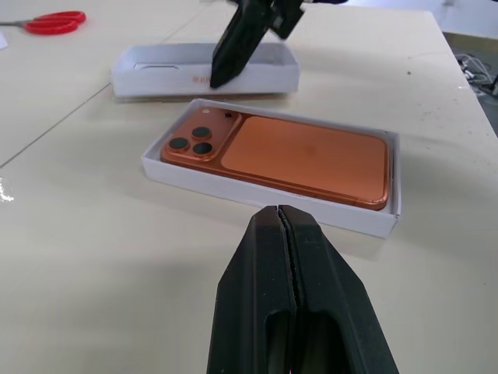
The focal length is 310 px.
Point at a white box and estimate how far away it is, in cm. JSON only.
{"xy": [372, 222], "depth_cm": 18.9}
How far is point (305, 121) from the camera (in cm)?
24.9
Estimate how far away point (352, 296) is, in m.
0.061
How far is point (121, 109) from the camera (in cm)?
30.9
